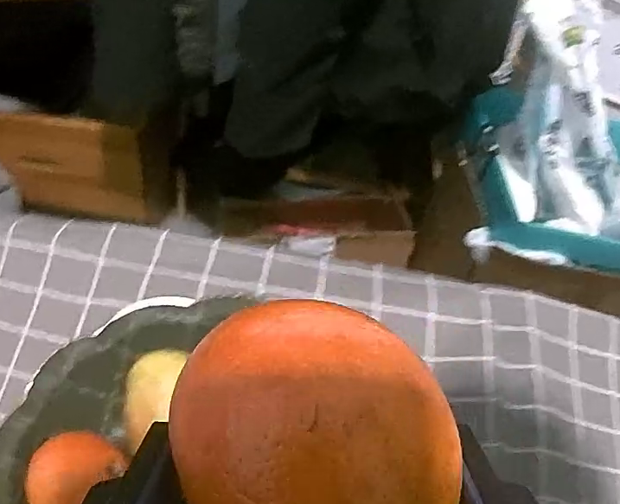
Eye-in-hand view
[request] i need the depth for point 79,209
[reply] 84.8 cm
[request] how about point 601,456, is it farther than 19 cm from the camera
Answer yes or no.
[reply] yes
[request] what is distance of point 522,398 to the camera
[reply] 32.2 cm
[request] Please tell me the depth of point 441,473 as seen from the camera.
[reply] 8.2 cm
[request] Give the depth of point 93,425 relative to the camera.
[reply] 27.7 cm
